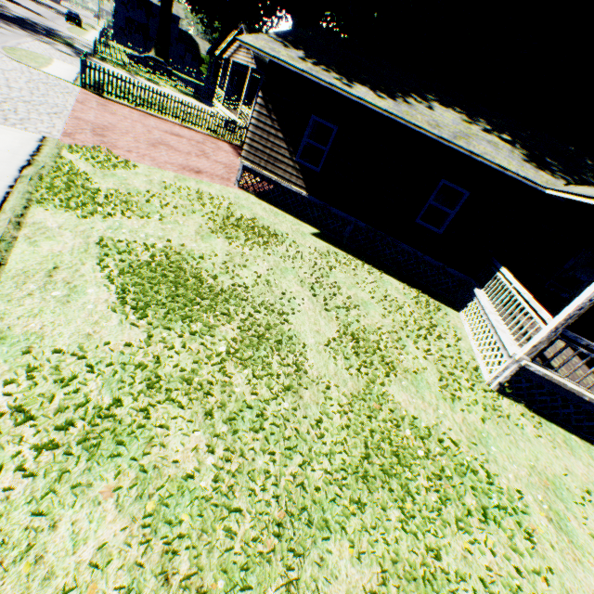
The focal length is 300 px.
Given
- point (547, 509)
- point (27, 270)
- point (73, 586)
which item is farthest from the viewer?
point (547, 509)

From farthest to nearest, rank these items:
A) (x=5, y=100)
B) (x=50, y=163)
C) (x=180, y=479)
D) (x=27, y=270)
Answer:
1. (x=5, y=100)
2. (x=50, y=163)
3. (x=27, y=270)
4. (x=180, y=479)

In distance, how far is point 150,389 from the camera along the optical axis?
3.82 meters

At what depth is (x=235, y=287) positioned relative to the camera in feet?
21.2

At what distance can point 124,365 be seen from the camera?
12.9 feet

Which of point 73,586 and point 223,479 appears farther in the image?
point 223,479

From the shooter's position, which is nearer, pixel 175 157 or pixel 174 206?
pixel 174 206

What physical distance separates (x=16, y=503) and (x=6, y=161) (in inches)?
295

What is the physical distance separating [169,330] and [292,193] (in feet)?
28.5

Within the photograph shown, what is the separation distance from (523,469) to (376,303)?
472 cm

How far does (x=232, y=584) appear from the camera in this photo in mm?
2662

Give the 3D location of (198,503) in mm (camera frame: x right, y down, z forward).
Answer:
(-1013, 2117, 3045)

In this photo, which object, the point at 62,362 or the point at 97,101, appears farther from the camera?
the point at 97,101

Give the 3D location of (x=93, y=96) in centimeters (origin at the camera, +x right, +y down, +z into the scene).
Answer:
(-1034, -1020, 1508)

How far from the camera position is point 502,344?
764 cm

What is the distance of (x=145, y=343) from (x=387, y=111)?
8889 millimetres

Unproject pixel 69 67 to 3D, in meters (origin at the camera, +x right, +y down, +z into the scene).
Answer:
(-13.83, -13.95, 18.03)

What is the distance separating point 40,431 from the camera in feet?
9.82

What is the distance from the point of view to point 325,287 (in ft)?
26.9

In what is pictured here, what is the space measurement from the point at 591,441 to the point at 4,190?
45.8 ft

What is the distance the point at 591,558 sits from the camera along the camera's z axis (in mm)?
4445

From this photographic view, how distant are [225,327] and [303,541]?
3.28 metres

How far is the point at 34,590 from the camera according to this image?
2211 mm
